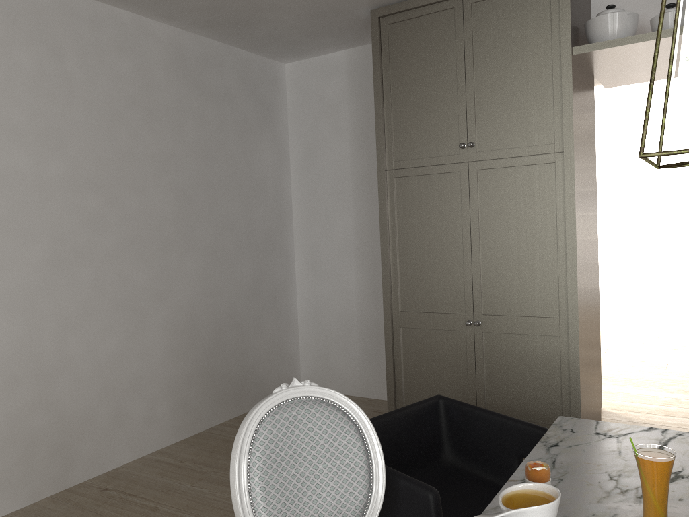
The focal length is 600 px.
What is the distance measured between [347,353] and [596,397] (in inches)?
65.1

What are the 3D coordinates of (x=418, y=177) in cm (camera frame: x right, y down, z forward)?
(40, -44, 325)

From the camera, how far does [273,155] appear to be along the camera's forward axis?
164 inches

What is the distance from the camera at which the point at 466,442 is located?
6.42 ft

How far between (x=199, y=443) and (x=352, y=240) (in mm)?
1626

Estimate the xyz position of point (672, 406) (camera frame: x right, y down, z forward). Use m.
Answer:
(1.99, 0.90, 3.62)

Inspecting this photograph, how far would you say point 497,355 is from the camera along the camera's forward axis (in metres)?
3.08

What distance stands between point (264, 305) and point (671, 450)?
10.5 ft

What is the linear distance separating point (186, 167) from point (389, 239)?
4.12 ft

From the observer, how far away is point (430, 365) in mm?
3283

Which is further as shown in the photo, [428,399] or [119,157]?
[119,157]

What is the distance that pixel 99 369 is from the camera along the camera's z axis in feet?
9.82

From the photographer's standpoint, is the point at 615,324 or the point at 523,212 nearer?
the point at 523,212

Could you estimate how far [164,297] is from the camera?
11.0ft

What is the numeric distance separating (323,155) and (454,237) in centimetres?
139

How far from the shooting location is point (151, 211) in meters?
3.27

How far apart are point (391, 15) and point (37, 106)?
1855 millimetres

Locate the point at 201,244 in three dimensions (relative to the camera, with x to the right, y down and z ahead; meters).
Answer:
(-0.86, -0.08, 3.59)

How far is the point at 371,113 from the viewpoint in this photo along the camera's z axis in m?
3.95

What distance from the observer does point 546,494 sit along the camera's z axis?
3.62ft

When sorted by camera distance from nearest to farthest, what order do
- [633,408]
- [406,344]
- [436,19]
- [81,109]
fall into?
[81,109], [436,19], [406,344], [633,408]

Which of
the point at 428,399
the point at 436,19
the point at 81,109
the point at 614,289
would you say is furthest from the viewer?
the point at 614,289

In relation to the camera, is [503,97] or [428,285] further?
[428,285]
